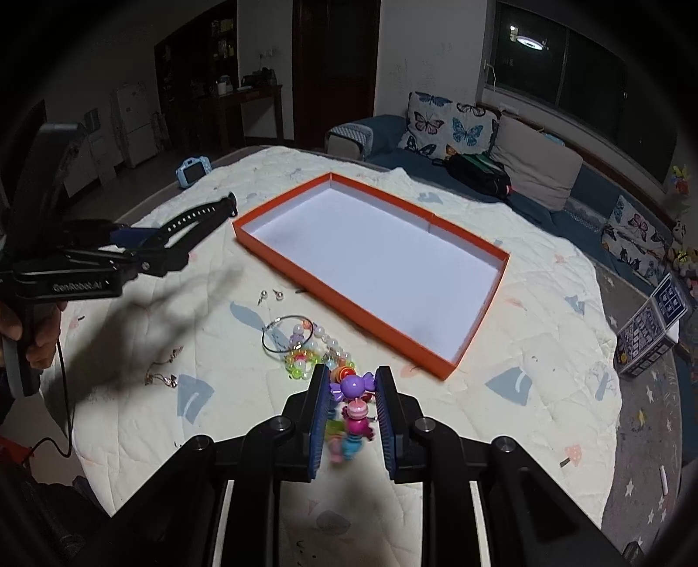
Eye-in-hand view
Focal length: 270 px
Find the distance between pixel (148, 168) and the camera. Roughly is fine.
101 in

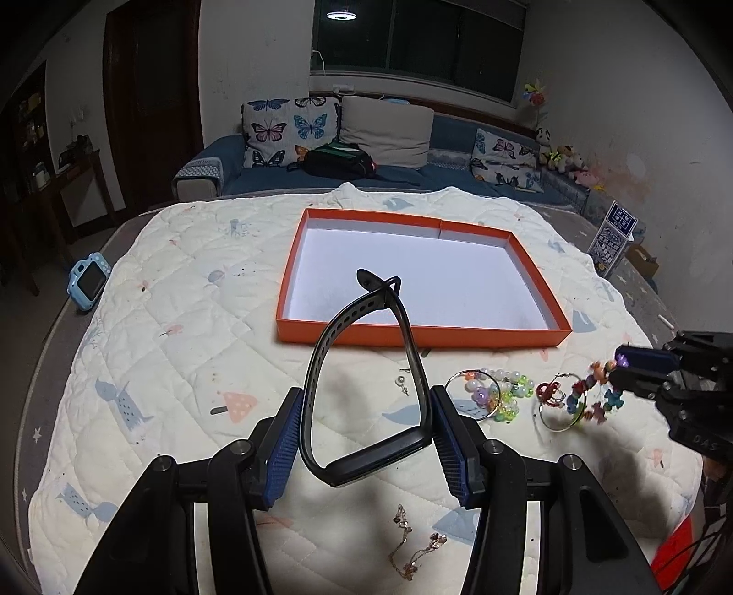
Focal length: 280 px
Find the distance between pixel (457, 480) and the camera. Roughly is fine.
3 in

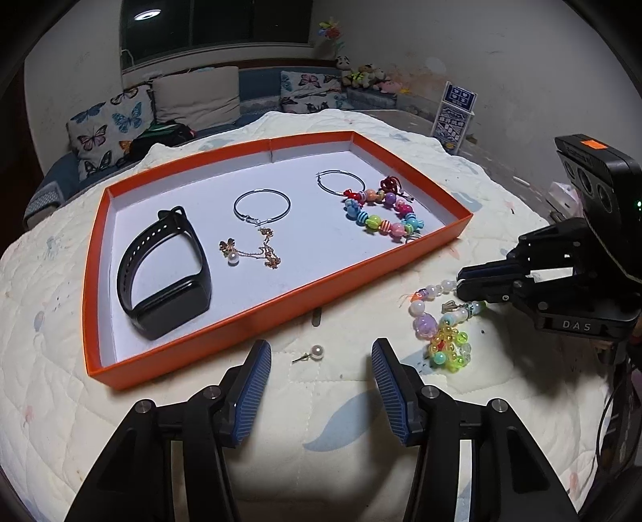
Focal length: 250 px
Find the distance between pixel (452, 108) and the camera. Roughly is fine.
12 in

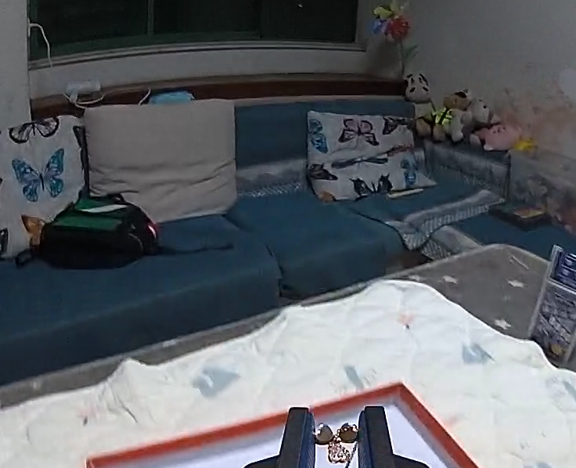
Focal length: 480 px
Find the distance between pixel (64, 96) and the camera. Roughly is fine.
80 in

